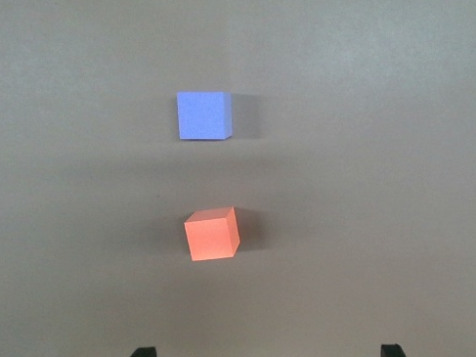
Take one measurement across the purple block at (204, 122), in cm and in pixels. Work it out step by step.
True size ≈ 6.2 cm
Endpoints: (204, 92), (204, 140)
Apparent size = 140 − 92 = 48 px
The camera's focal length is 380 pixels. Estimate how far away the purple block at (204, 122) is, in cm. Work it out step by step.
Distance from the camera = focal length × true size / apparent size = 380 × 6.2 / 48 = 49.1 cm
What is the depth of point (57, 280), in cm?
65.4
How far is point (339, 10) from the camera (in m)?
0.513
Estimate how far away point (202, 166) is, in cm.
58.5
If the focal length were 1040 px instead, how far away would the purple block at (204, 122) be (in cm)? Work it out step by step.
Distance from the camera = focal length × true size / apparent size = 1040 × 6.2 / 48 = 134.3 cm
